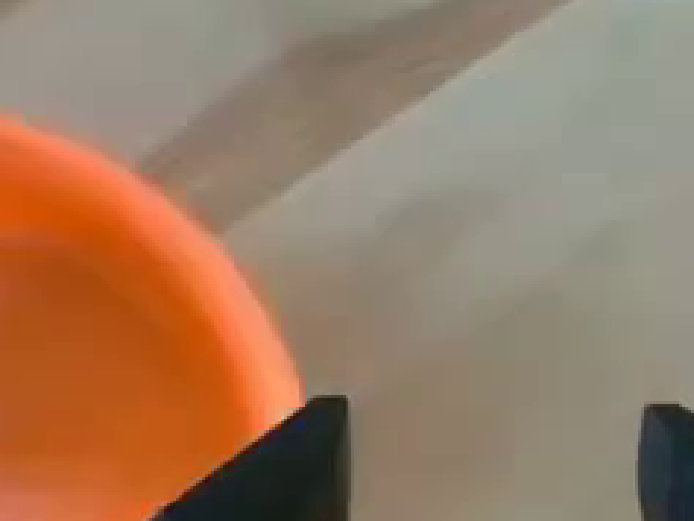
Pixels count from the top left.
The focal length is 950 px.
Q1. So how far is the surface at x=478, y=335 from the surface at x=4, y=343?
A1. Roughly 8.9 cm.

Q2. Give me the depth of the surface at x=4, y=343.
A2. It's about 17.8 cm away.

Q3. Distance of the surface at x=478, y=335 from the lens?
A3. It's roughly 18.7 cm from the lens.

